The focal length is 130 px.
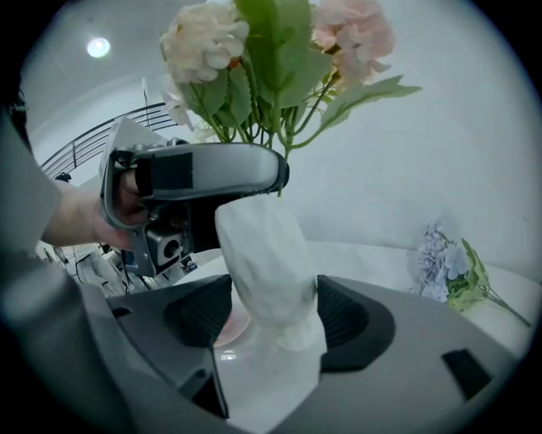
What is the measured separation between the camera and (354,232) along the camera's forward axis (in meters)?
0.311

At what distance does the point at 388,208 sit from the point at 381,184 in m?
0.055

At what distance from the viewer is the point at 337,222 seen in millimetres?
347

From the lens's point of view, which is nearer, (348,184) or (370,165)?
(370,165)

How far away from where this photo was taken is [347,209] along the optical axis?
1.015 feet

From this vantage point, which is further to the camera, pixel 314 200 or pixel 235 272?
pixel 314 200

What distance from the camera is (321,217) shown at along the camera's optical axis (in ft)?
1.278

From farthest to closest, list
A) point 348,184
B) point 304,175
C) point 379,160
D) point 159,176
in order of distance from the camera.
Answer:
point 304,175 → point 348,184 → point 379,160 → point 159,176

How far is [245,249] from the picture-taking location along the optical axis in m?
0.067

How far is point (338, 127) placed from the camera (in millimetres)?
246

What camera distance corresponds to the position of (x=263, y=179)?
67mm

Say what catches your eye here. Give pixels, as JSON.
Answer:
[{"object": "lamp", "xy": [99, 47]}]

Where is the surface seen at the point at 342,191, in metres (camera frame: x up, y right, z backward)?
(0.056, 0.179, -0.303)

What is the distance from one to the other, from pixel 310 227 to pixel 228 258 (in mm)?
401

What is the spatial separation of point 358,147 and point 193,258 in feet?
3.056

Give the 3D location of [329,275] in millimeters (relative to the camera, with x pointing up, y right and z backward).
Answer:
(-130, 116, -238)

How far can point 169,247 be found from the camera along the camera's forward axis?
9.8cm

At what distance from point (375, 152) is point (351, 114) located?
3.88 inches
